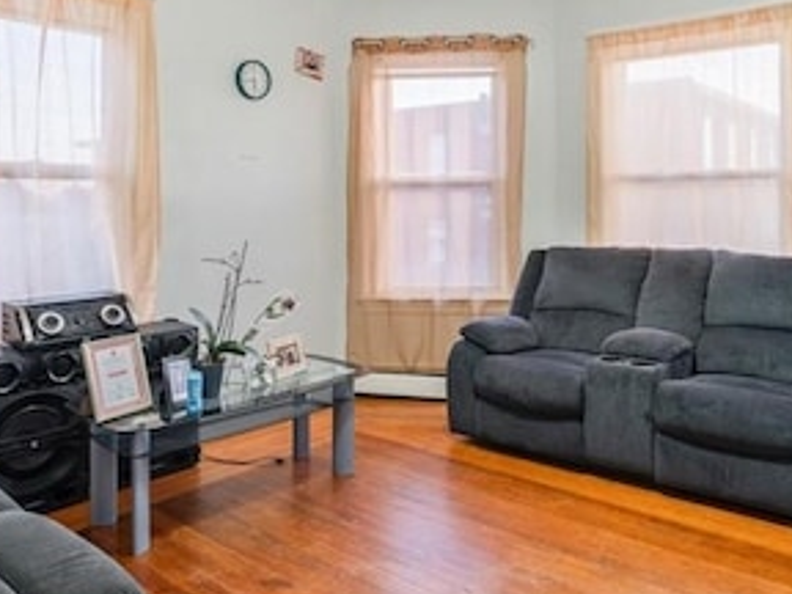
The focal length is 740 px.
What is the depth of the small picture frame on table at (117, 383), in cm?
279.3
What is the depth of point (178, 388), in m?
2.838
